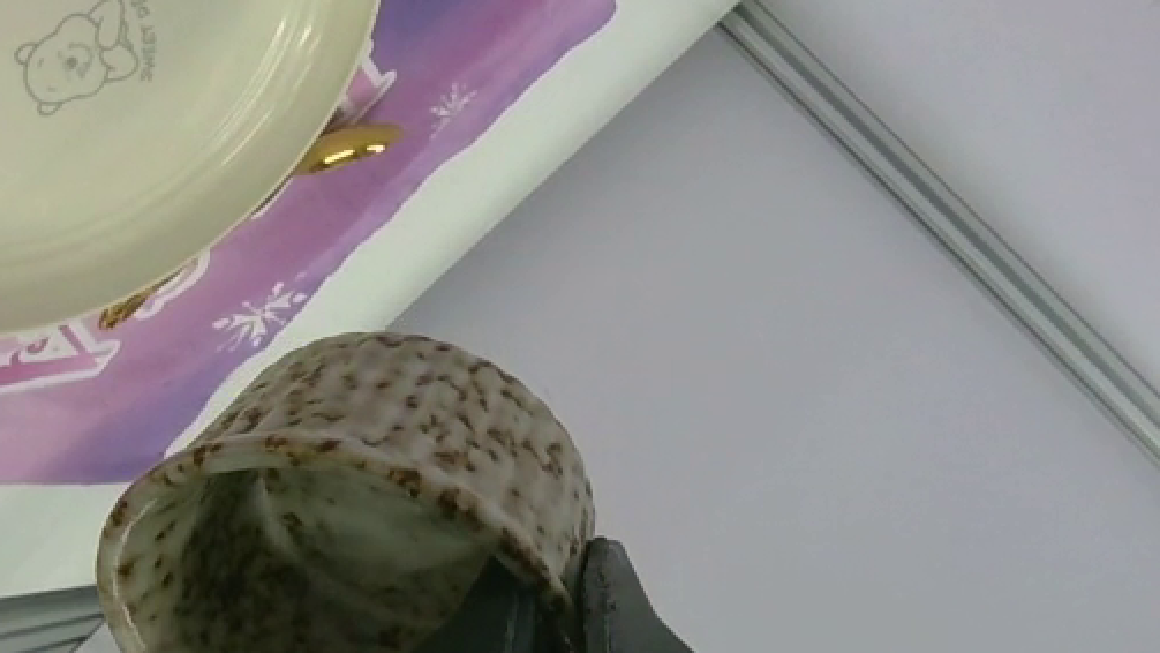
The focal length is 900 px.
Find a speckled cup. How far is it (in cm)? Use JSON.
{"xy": [294, 550], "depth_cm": 16.3}
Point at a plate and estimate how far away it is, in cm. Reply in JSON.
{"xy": [68, 77], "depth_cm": 27.2}
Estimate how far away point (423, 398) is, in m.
0.124
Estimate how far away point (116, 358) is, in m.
0.432
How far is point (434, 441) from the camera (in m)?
0.117
